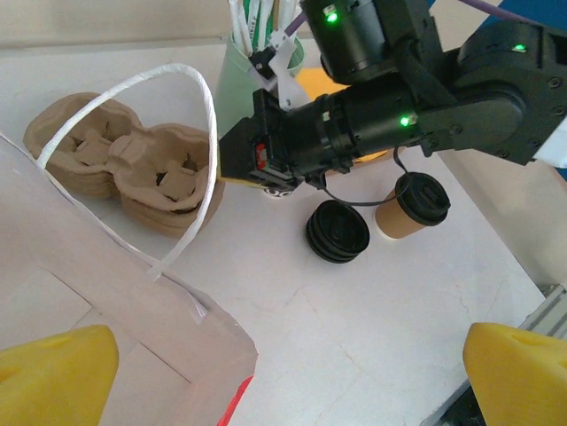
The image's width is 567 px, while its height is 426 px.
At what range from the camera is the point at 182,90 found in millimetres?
575

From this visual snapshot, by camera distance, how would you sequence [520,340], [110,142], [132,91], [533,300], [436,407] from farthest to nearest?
[533,300] → [132,91] → [436,407] → [110,142] → [520,340]

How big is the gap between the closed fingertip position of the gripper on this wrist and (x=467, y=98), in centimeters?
19.2

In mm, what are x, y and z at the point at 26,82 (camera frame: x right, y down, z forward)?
(-361, -181, 482)

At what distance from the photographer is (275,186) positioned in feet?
1.044

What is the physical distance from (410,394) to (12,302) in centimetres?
49.0

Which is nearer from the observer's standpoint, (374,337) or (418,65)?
(418,65)

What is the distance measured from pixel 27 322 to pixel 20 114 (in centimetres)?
27.7

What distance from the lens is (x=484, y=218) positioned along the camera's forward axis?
2.270ft

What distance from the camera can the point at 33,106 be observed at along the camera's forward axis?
470 millimetres

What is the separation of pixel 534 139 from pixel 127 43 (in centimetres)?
62.7

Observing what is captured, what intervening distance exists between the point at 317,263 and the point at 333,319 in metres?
0.082

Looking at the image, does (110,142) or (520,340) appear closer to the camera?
(520,340)

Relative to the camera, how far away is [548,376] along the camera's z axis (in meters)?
0.065

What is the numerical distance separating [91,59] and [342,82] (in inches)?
18.83

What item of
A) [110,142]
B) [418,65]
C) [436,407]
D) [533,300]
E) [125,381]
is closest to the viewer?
[418,65]

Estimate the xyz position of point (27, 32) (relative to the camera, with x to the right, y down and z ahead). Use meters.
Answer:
(-0.383, -0.269, 0.516)

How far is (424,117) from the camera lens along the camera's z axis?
0.742 ft

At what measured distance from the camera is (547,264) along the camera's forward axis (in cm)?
69.2

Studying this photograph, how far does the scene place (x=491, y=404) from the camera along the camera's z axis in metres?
0.083

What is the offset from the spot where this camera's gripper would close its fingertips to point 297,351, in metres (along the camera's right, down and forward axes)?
(0.015, 0.141, 0.345)

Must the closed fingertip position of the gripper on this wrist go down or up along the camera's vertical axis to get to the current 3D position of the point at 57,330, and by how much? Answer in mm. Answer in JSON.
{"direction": "down", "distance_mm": 88}

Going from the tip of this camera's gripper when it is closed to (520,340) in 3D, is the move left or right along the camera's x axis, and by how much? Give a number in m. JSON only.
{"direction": "right", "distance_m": 0.053}

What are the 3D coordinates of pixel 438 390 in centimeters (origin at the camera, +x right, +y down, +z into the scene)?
(21.6, 24.9, 48.2)

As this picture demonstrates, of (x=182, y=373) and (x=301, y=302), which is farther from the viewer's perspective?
(x=301, y=302)

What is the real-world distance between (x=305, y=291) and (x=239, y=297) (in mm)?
93

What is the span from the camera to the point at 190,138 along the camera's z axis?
403 mm
